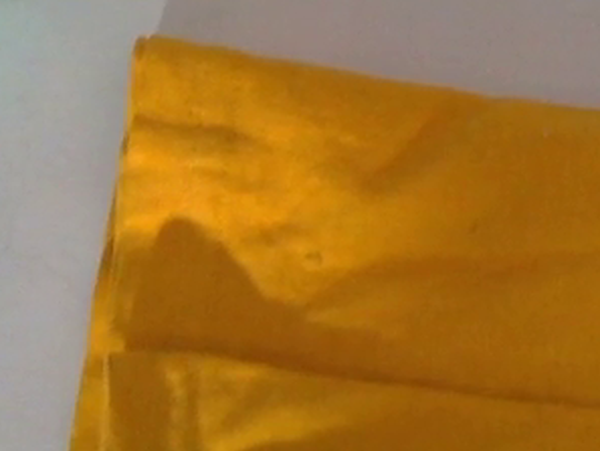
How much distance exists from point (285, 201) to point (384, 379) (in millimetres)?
44

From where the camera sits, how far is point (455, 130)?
18.0cm

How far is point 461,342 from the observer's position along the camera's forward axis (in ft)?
0.576

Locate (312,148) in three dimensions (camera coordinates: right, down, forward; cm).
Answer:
(0.3, -1.7, 17.4)

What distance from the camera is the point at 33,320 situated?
17.7 cm

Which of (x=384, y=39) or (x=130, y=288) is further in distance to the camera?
(x=384, y=39)

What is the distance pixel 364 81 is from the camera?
0.177 m

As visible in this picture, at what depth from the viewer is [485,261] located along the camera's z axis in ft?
0.585

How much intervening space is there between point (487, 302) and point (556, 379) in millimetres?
23

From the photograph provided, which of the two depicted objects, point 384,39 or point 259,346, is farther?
point 384,39

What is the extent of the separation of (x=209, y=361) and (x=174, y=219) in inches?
1.23

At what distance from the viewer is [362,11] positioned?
19.3 cm

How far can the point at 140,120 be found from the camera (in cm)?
16.8

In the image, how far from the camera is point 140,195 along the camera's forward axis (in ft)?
0.556

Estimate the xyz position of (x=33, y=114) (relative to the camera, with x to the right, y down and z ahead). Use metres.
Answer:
(-0.063, -0.026, 0.186)

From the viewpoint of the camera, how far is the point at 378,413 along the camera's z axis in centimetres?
16.9

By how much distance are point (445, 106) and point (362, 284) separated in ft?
0.145

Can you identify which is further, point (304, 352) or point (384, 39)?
point (384, 39)

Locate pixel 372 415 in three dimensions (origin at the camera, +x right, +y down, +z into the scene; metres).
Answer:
(0.015, 0.040, 0.169)

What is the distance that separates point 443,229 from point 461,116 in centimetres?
2.6
